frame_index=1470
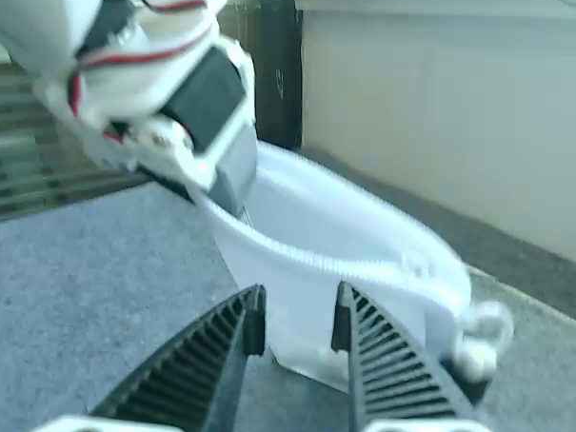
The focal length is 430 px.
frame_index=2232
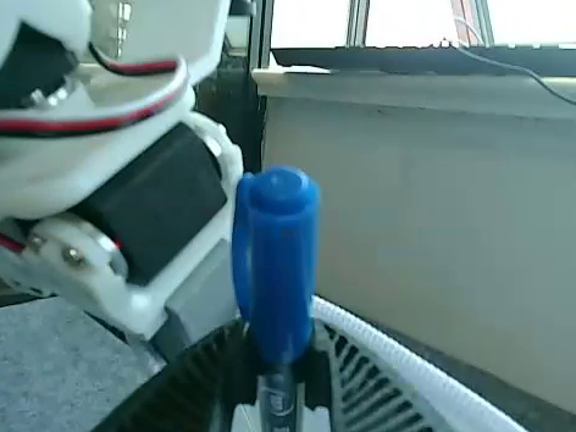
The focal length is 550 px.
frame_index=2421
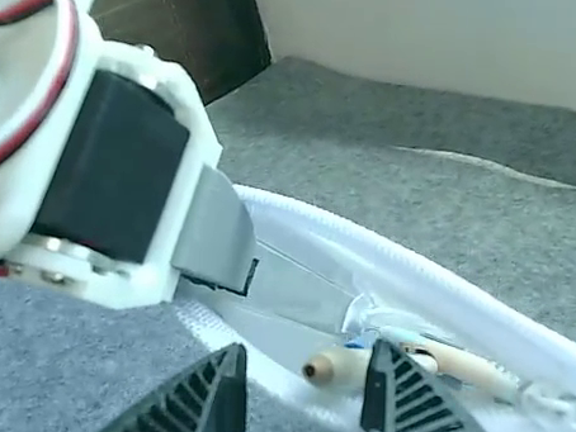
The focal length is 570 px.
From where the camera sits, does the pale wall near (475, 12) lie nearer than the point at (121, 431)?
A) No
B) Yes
A

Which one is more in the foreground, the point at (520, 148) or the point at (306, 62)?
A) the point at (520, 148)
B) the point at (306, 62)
A

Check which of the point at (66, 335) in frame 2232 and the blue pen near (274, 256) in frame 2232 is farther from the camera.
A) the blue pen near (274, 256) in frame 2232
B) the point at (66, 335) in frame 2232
B

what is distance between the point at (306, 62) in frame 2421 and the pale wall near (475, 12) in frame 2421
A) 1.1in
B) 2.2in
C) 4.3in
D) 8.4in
D

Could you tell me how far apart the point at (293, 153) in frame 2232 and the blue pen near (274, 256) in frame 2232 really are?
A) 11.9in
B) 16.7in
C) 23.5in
C

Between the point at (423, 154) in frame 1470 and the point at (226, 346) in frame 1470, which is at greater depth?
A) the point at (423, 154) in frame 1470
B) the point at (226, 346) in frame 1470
A

